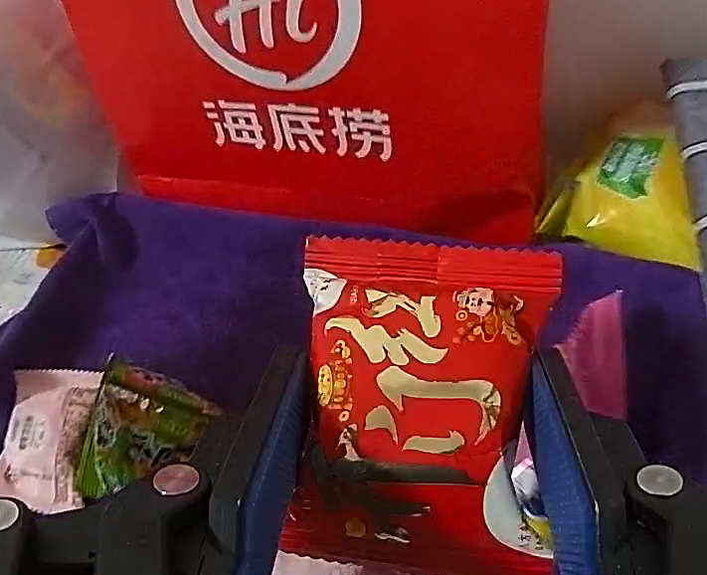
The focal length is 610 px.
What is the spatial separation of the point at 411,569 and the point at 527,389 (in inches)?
1.60

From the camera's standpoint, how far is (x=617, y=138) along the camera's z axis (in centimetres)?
29.4

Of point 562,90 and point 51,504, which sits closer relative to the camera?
point 51,504

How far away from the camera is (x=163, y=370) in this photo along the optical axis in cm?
30.1

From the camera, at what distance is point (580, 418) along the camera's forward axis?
0.091 meters

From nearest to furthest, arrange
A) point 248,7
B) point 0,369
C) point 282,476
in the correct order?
point 282,476
point 248,7
point 0,369

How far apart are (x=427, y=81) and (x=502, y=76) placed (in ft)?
0.100

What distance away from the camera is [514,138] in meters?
0.249

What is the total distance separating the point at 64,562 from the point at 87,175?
319mm

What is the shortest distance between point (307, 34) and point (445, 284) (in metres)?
0.156

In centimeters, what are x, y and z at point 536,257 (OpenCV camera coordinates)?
(3.7, -0.6, 12.0)

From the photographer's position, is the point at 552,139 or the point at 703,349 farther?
the point at 552,139

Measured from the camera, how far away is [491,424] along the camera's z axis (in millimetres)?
102

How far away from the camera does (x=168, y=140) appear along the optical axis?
1.003 feet

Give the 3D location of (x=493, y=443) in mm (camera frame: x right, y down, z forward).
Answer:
(23, 27, 101)

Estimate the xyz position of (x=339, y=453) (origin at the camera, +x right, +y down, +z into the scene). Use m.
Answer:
(-0.003, 0.029, 0.106)

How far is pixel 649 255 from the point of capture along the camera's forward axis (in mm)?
265

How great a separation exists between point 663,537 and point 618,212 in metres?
0.237

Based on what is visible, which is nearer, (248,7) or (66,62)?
(248,7)

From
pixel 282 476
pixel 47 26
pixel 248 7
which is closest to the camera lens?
pixel 282 476

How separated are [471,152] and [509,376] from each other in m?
0.171

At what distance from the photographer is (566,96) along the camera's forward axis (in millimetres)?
338

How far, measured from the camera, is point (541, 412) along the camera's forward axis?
10.2 centimetres
